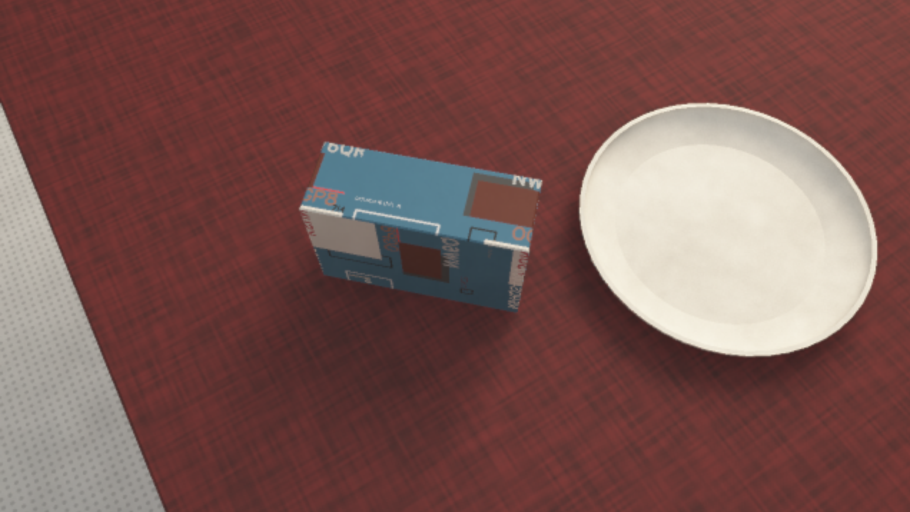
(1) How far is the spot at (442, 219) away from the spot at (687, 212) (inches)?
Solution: 6.8 inches
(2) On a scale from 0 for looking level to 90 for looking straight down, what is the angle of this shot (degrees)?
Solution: 62°
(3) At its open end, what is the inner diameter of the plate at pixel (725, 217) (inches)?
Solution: 6.6 inches
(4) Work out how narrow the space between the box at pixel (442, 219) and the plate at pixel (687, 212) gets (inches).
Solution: 1.2 inches
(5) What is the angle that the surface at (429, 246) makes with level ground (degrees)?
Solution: 90°
